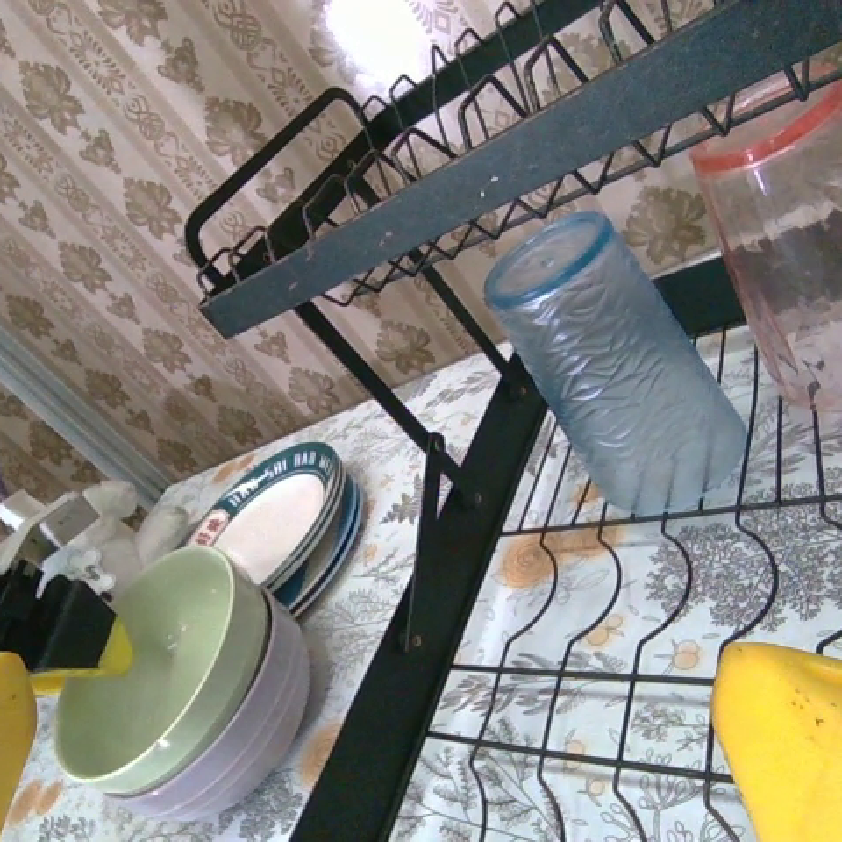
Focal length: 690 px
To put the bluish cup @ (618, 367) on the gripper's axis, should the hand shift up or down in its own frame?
Down.
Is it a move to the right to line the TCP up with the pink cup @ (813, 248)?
Yes.
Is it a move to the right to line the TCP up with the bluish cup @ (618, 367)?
Yes.
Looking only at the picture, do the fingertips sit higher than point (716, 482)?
No.
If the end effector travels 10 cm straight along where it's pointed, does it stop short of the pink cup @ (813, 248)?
Yes.
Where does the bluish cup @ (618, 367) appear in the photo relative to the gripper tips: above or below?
Above.
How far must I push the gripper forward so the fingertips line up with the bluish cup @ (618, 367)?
9.2 in.
